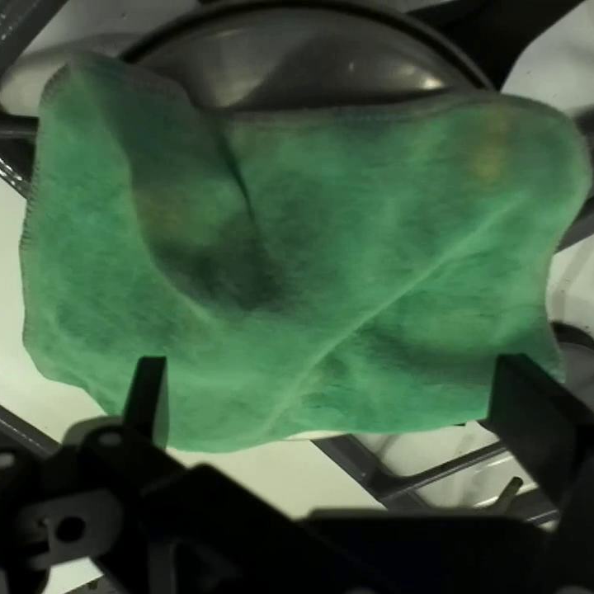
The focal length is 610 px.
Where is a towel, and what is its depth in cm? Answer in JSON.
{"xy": [314, 256], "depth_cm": 16.1}
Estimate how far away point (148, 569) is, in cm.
9.9
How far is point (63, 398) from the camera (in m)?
0.401
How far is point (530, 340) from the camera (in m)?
0.191
